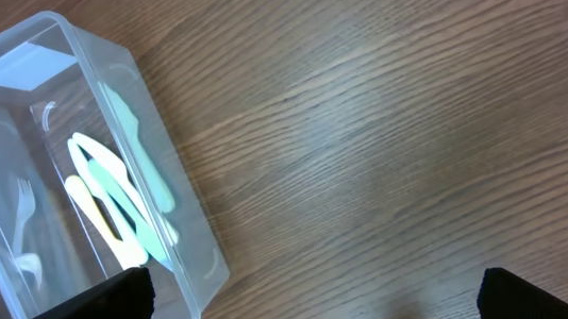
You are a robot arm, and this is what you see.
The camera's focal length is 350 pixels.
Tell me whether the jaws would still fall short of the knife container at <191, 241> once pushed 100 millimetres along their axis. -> yes
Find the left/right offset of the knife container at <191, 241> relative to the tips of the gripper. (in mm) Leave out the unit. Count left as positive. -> 133
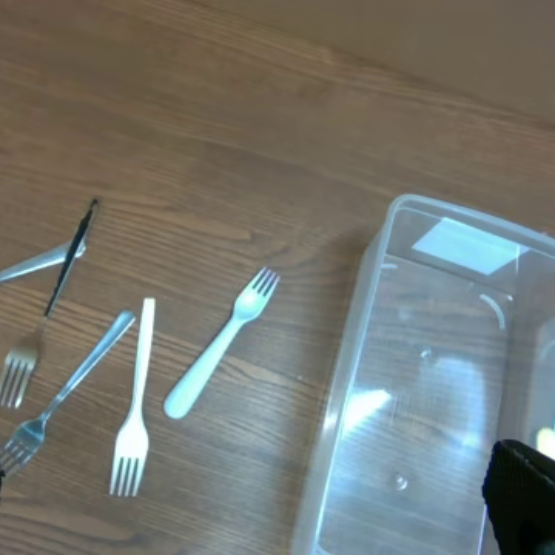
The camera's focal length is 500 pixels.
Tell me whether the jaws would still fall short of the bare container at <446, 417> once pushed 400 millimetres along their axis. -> no
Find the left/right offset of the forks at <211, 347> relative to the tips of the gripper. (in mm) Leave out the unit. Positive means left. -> 30
